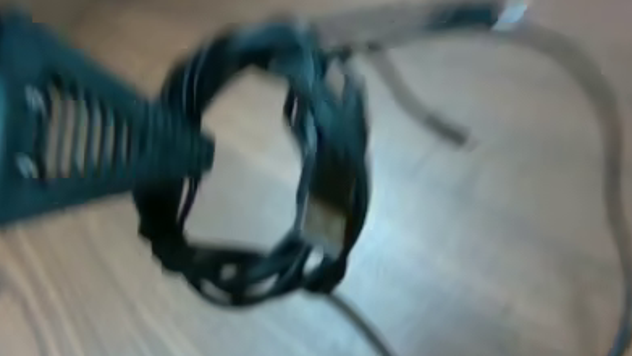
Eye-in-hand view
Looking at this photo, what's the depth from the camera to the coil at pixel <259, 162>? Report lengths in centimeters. It's about 43.7 cm away.
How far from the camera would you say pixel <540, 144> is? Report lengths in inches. 13.4 in from the camera.
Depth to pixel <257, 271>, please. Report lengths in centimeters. Close to 17.3 cm.
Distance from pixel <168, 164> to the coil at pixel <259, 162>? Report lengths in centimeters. 25.3 cm or so.
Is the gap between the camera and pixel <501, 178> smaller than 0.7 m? Yes
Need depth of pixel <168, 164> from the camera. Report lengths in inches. The camera is 7.3 in from pixel <168, 164>.
